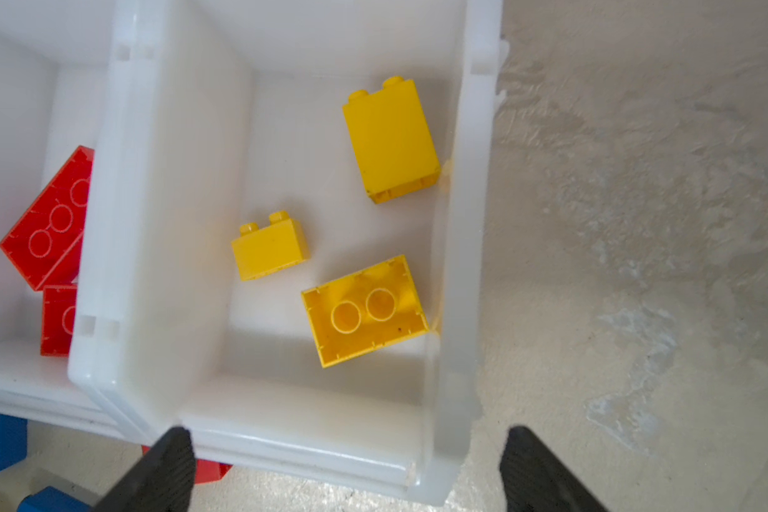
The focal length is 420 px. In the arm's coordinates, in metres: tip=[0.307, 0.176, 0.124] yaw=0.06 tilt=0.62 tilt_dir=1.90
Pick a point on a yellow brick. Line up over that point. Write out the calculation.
Yellow brick: at (365, 312)
Spot straight below the gripper: (386, 361)
Gap right in the picture ≈ -0.007 m
Gap up in the picture ≈ 0.022 m
Picture right, in the arm's axes = (cos(yaw), sin(yaw)) = (cos(0.06), sin(0.06)) = (0.998, 0.060)
Picture up, in the arm's axes = (-sin(yaw), cos(yaw)) = (-0.060, 0.998)
Move = gap right × picture right + gap up × picture up = -0.007 × (0.998, 0.060) + 0.022 × (-0.060, 0.998) = (-0.008, 0.022) m
Goal = tip + move = (0.307, 0.176) + (-0.008, 0.022) = (0.299, 0.198) m
Distance to move = √((-0.008)² + 0.022²) = 0.023 m
Lined up before the move (within 0.02 m)? 0.023 ≥ 0.02, so no
